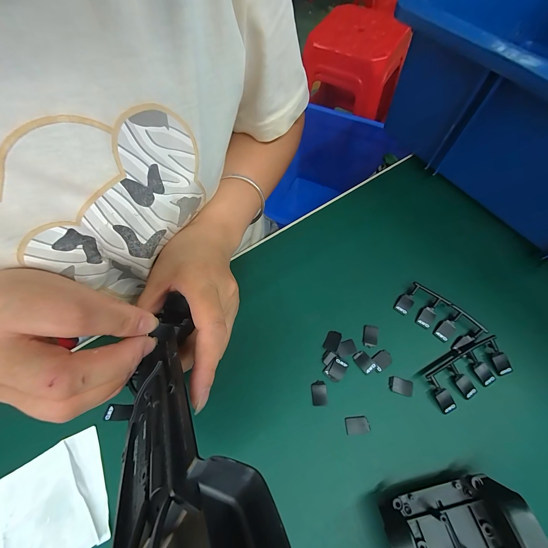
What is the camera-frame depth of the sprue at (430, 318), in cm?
20.8
